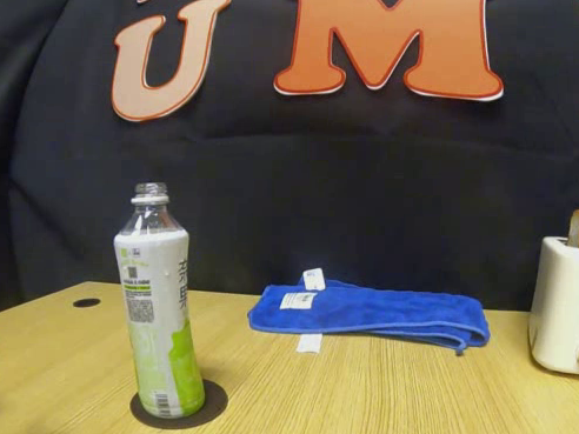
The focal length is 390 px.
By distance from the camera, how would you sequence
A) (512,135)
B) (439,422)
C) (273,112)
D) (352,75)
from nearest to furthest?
1. (439,422)
2. (512,135)
3. (352,75)
4. (273,112)

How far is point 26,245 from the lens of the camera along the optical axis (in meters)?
0.771

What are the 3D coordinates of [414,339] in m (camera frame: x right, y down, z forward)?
(0.176, 0.193, 0.484)

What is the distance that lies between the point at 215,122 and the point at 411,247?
465mm

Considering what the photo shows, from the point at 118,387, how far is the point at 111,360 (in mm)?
88

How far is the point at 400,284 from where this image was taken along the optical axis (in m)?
0.660

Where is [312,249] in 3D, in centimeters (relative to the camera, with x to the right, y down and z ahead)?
(4.3, 7.0, 71.0)

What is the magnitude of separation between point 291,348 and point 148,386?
0.231 metres

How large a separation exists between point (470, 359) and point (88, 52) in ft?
3.466

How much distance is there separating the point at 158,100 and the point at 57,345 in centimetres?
57.3

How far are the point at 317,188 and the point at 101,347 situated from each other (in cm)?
46.8

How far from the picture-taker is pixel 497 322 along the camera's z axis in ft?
1.806

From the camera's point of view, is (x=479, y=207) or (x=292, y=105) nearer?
(x=479, y=207)

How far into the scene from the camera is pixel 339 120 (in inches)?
25.69

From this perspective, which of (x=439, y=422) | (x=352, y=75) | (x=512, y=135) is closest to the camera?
(x=439, y=422)

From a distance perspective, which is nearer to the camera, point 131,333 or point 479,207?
point 131,333

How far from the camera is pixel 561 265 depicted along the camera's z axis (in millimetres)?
352

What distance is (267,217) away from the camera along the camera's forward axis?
0.727m

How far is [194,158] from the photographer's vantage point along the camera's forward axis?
2.474 ft

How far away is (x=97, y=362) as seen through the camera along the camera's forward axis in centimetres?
40.6

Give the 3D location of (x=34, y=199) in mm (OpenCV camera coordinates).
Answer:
(-619, -88, 763)

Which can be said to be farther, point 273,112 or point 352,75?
point 273,112

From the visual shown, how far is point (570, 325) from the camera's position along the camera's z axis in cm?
32.8
